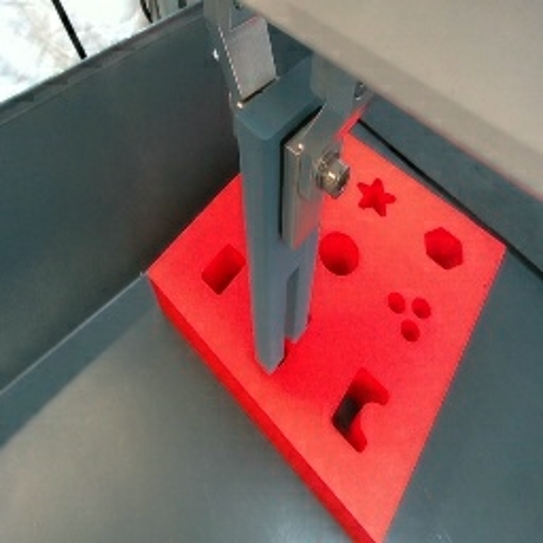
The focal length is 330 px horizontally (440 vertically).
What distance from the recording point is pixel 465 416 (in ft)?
0.929

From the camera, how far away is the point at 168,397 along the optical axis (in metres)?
0.286

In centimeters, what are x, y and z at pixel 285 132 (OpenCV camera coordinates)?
(0.7, -3.8, 12.1)

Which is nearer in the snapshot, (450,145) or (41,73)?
(41,73)

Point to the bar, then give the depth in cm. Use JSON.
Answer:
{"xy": [276, 234], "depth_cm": 15.1}

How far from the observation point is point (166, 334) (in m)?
0.311

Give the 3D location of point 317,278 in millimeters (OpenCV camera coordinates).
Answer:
(44, 5, 281)

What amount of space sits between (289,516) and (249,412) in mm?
66

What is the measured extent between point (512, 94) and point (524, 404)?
1.035 ft

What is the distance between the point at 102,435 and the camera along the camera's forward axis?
0.272 meters

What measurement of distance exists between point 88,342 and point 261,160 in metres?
0.259

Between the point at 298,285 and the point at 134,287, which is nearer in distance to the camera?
the point at 298,285

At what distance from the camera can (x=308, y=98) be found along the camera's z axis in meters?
0.123

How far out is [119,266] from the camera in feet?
1.052

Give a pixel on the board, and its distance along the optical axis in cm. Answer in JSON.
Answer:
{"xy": [457, 340], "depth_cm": 25.8}

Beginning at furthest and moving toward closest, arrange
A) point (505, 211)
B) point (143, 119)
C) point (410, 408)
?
point (505, 211) > point (143, 119) > point (410, 408)

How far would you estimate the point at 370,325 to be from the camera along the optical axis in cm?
26.3

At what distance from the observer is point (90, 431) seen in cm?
27.3

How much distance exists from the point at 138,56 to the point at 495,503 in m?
0.389
